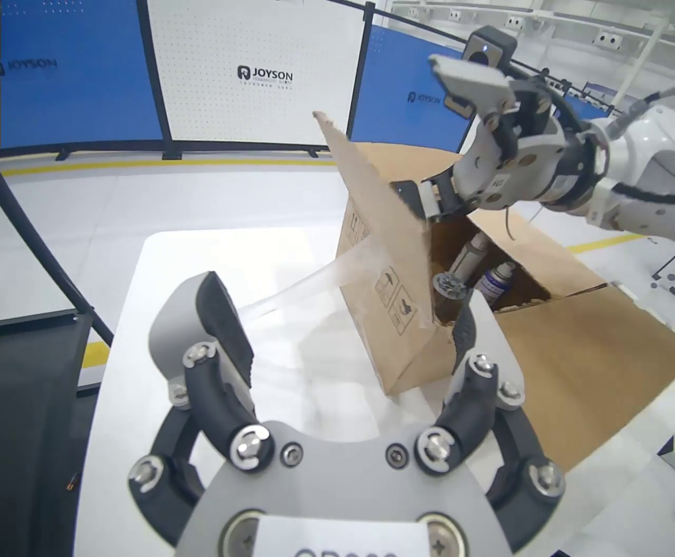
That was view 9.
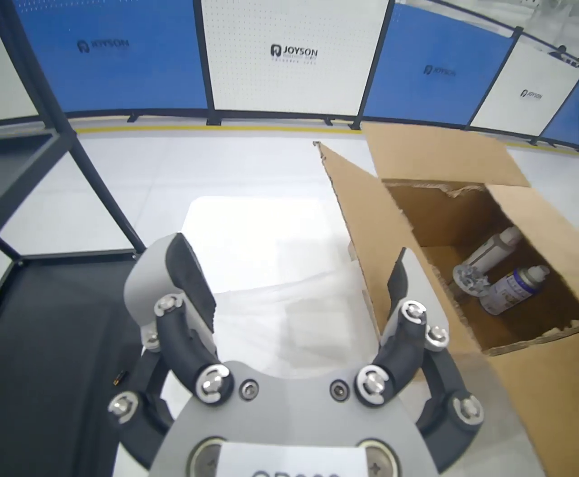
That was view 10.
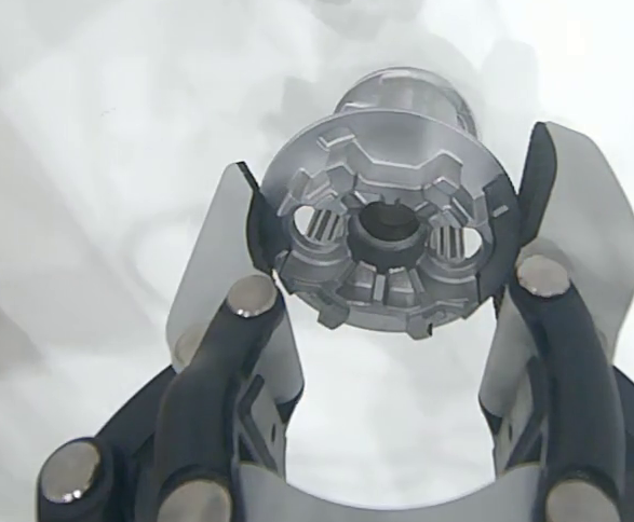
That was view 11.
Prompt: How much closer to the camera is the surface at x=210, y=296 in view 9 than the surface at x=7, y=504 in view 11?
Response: 290 mm

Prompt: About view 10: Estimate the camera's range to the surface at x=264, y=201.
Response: roughly 489 mm

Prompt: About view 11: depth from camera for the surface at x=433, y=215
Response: roughly 106 mm

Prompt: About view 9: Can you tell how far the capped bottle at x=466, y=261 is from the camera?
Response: roughly 447 mm

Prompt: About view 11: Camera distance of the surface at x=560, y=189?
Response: roughly 94 mm

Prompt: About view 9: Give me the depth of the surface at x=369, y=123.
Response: roughly 2302 mm

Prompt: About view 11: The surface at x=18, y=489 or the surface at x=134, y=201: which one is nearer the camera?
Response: the surface at x=134, y=201

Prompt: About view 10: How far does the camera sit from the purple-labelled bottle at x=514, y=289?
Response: roughly 302 mm

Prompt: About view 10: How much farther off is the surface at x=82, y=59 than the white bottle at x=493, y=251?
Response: roughly 1090 mm

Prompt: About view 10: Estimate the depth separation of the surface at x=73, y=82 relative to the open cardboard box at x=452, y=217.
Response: roughly 1130 mm

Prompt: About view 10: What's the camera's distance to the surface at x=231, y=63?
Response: roughly 1720 mm

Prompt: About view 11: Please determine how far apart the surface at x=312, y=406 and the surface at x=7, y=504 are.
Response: roughly 244 mm

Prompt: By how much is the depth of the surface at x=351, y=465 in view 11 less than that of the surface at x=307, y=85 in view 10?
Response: 1679 mm

